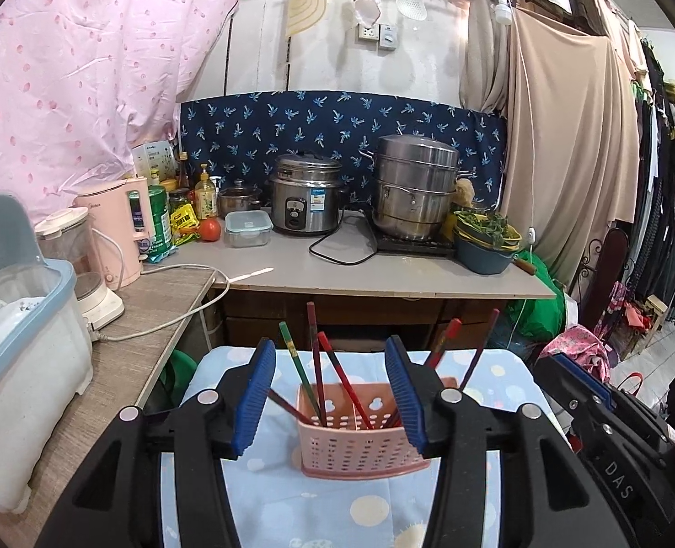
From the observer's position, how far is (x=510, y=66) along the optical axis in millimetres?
789

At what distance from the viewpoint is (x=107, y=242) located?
47.0cm

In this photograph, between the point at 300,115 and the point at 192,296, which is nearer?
the point at 192,296

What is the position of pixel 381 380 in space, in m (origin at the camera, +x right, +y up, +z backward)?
(0.081, -0.193, -0.482)

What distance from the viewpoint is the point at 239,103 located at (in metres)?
0.945

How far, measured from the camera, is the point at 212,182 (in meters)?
0.959

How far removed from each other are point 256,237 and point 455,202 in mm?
711

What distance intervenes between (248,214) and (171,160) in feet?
1.610

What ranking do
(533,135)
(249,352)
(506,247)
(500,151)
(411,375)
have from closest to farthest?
1. (411,375)
2. (249,352)
3. (506,247)
4. (533,135)
5. (500,151)

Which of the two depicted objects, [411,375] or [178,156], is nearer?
[411,375]

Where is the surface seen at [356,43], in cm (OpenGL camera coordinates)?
(9.5, 100.9, -92.7)

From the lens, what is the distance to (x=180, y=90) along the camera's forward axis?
0.834 metres

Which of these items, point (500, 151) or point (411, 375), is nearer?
point (411, 375)

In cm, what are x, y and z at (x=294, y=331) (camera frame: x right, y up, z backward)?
(-14.1, -19.0, -90.5)

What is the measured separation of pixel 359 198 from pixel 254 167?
47.7 centimetres

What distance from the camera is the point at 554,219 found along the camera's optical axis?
1060 mm

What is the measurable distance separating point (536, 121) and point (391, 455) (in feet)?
4.239

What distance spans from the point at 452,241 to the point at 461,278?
17.7cm

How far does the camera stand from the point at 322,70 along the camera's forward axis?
3.234 ft

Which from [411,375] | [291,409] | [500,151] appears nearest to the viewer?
[411,375]

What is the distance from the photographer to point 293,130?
101.9cm

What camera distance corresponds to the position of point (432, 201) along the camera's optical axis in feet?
2.681

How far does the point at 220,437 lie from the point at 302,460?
1.136 ft
